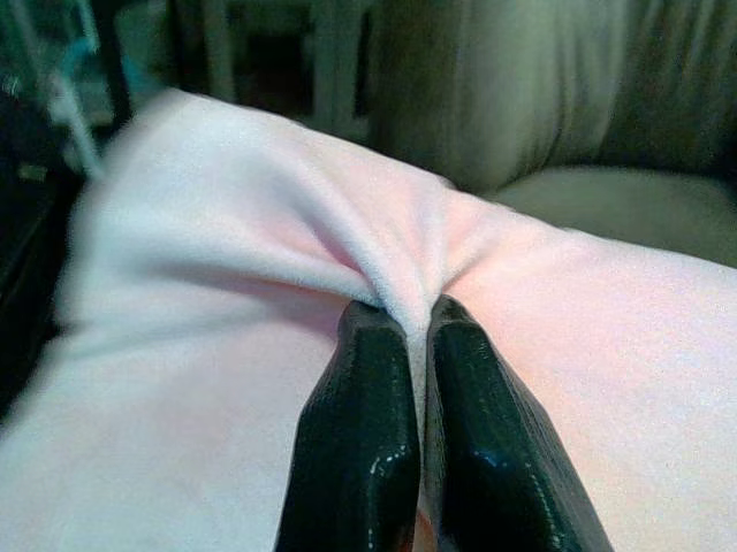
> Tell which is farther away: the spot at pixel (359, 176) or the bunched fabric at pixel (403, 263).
The spot at pixel (359, 176).
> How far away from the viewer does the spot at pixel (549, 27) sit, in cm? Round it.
49 cm.
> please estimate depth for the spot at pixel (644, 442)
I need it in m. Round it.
0.10 m.
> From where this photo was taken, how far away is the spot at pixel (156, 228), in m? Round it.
0.12 m.
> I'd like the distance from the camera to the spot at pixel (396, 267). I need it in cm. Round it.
9 cm.
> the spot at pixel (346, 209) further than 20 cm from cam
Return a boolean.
False
